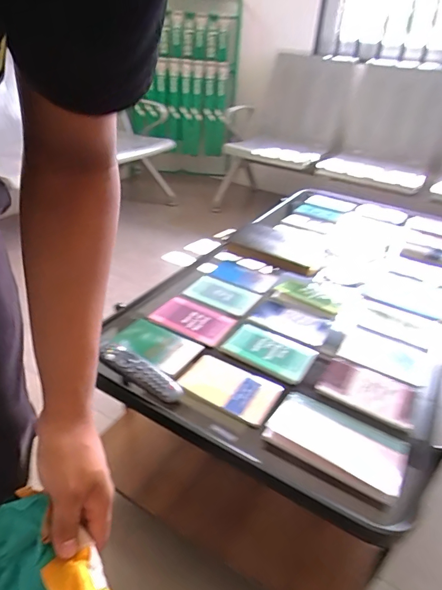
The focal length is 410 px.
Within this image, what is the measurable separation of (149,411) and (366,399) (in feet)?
1.12

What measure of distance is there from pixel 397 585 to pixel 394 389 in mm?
462

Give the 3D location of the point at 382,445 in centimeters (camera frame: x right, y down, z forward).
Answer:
(22.5, 20.9, 56.5)

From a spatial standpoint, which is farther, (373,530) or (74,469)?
(373,530)

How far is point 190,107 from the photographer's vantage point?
2.55m

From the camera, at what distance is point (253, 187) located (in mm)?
2657

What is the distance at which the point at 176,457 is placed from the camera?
939mm

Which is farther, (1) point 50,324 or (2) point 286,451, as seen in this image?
(2) point 286,451

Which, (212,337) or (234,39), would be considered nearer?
(212,337)

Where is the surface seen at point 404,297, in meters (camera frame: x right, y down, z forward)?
(0.499, 0.006, 1.103)

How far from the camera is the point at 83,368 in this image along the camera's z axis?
37.1 centimetres

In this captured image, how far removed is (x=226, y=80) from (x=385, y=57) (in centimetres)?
96.2

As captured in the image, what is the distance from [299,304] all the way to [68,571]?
627 mm

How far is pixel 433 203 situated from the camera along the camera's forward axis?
1.78 m

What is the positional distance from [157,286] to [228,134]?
129.7 centimetres

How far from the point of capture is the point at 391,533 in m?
0.48

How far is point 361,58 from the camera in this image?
96.26 inches

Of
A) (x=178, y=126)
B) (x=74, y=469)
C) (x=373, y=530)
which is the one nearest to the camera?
(x=74, y=469)

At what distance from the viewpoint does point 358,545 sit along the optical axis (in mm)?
807

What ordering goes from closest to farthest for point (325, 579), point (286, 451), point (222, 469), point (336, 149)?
point (286, 451) < point (325, 579) < point (222, 469) < point (336, 149)

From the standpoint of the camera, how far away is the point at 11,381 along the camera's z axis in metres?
0.50

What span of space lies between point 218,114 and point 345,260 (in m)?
1.57

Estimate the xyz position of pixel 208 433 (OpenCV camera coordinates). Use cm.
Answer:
(-1.8, 19.7, 57.9)
